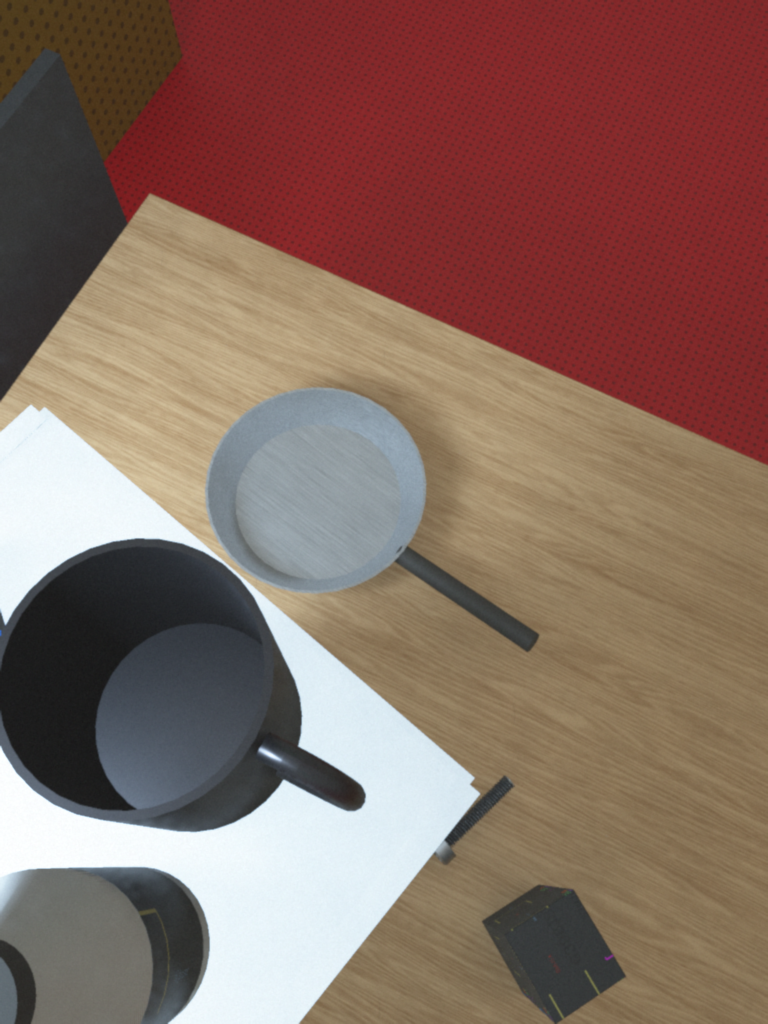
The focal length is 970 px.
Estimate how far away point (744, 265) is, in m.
1.98
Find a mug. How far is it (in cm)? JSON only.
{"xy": [153, 693], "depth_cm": 41.2}
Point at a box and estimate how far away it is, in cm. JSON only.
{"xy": [553, 950], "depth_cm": 75.9}
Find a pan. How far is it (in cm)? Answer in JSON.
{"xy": [328, 499], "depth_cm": 108.6}
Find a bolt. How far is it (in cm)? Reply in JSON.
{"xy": [472, 819], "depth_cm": 95.3}
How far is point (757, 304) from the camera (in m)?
1.94
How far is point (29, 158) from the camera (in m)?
1.11
